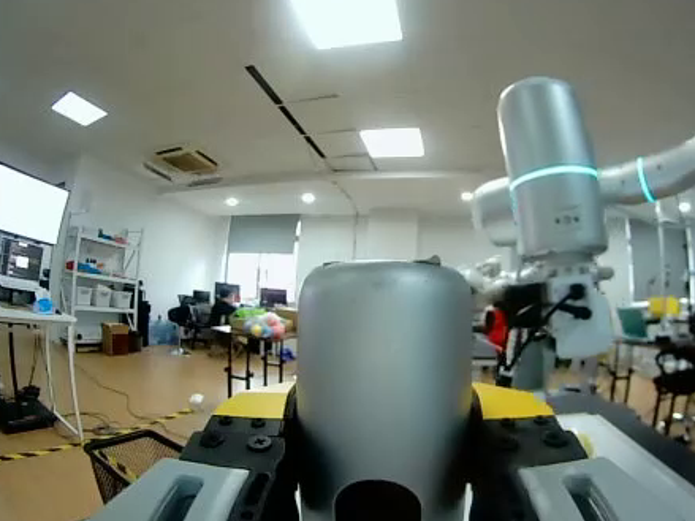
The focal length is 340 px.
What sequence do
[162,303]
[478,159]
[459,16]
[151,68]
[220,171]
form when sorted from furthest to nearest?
[162,303] → [220,171] → [478,159] → [151,68] → [459,16]

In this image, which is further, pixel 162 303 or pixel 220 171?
pixel 162 303

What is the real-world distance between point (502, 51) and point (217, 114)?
252.9 cm

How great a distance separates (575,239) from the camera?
242 mm

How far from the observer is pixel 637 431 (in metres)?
0.353

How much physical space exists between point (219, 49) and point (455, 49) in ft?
5.472

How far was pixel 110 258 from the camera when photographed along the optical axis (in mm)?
4004

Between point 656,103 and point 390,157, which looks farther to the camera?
point 390,157

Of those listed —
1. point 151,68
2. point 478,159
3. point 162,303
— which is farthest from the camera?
point 162,303

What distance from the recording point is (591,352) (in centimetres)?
23.1

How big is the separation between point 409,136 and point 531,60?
4.989 ft

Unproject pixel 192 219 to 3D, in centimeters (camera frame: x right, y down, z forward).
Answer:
(-279.2, -69.4, 551.8)

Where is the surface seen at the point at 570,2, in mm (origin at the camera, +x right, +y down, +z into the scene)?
(1240, -1502, 1170)

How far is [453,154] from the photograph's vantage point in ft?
11.489

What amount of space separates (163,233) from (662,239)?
743.5cm

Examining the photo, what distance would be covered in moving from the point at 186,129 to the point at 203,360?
114.24 inches

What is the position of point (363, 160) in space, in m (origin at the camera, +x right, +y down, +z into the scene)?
(0.174, -1.184, 3.865)

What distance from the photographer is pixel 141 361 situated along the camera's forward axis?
11.326 ft

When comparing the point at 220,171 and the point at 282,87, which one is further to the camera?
the point at 220,171

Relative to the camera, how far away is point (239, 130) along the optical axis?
3.169 m

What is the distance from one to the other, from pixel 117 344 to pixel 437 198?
16.160 feet

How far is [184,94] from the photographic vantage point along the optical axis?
7.995ft

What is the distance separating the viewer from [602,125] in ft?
7.591
